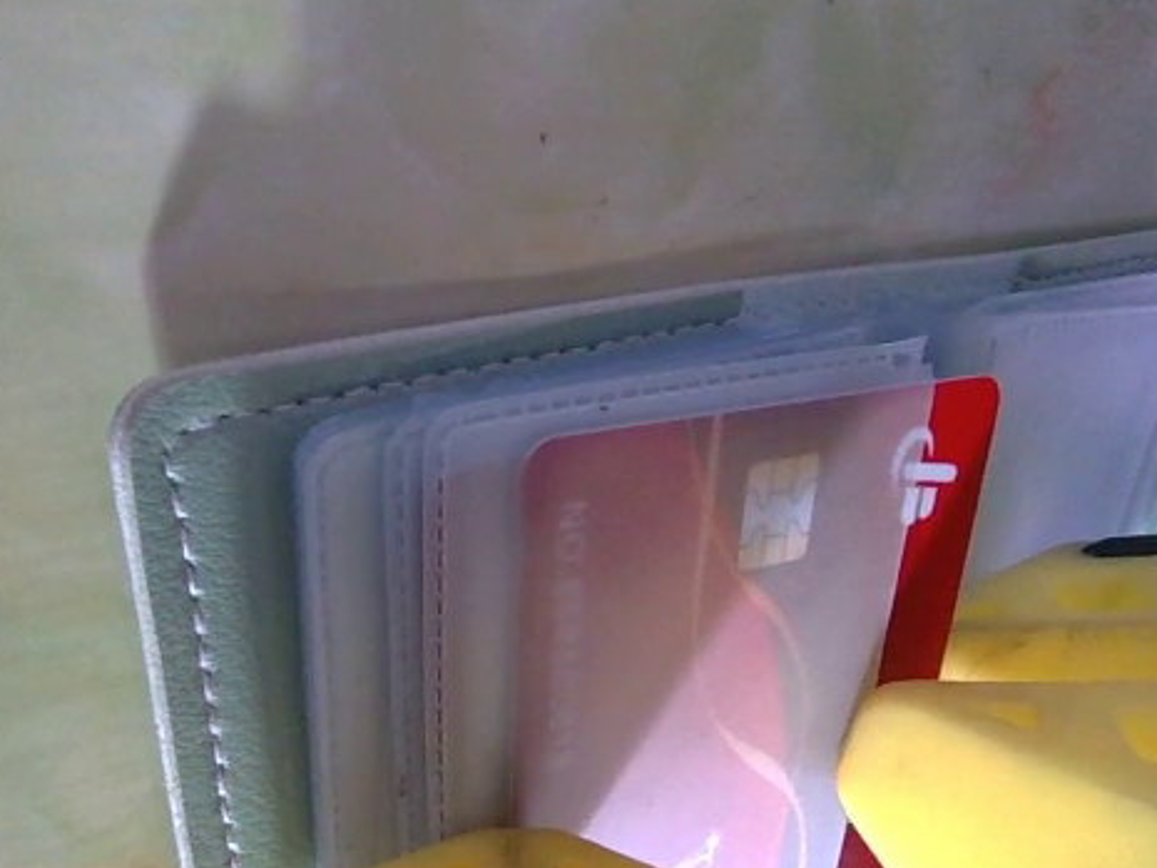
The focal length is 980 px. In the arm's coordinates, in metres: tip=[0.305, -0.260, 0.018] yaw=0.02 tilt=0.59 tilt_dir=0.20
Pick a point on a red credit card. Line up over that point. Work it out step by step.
Red credit card: at (717, 563)
Where the gripper would land: (511, 819)
Gap right in the picture ≈ 0.019 m
Gap up in the picture ≈ 0.025 m
Picture right, in the arm's axes = (cos(yaw), sin(yaw)) = (cos(0.02), sin(0.02)) = (1.000, 0.020)
Picture up, in the arm's axes = (-sin(yaw), cos(yaw)) = (-0.020, 1.000)
Move = gap right × picture right + gap up × picture up = 0.019 × (1.000, 0.020) + 0.025 × (-0.020, 1.000) = (0.018, 0.025) m
Target = tip + move = (0.305, -0.260) + (0.018, 0.025) = (0.323, -0.235) m
Length of the move = √(0.018² + 0.025²) = 0.031 m
Lined up to begin with (within 0.02 m)? 0.031 ≥ 0.02, so no
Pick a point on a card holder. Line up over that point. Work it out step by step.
Card holder: at (205, 438)
Where the gripper would land: (511, 819)
Gap right in the picture ≈ -0.024 m
Gap up in the picture ≈ 0.042 m
Picture right, in the arm's axes = (cos(yaw), sin(yaw)) = (cos(0.02), sin(0.02)) = (1.000, 0.020)
Picture up, in the arm's axes = (-sin(yaw), cos(yaw)) = (-0.020, 1.000)
Move = gap right × picture right + gap up × picture up = -0.024 × (1.000, 0.020) + 0.042 × (-0.020, 1.000) = (-0.025, 0.042) m
Target = tip + move = (0.305, -0.260) + (-0.025, 0.042) = (0.280, -0.218) m
Length of the move = √((-0.025)² + 0.042²) = 0.049 m
Lined up to begin with (within 0.02 m)? 0.049 ≥ 0.02, so no
